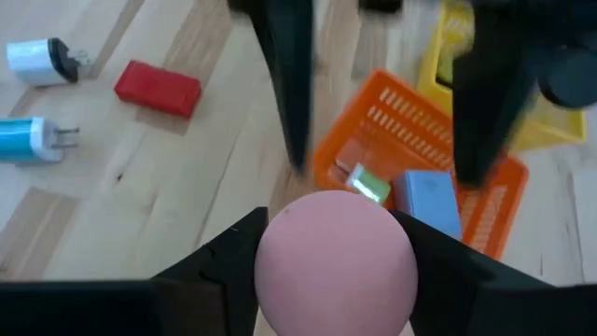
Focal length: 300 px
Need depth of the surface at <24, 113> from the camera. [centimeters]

From where the picture was taken, the surface at <24, 113> is about 24.5cm away.

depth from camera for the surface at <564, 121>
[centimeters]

The photo places the surface at <564, 121> at a depth of 28.4cm.

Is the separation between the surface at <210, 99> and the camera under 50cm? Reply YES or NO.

YES.

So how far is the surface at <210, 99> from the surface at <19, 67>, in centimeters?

The straight-line distance between the surface at <210, 99> and the surface at <19, 67> is 14.3cm.

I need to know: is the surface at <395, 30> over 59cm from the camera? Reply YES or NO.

NO.

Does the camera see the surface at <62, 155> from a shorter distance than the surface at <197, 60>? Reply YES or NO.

YES.

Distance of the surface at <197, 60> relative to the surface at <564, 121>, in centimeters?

The distance of the surface at <564, 121> from the surface at <197, 60> is about 35.5cm.

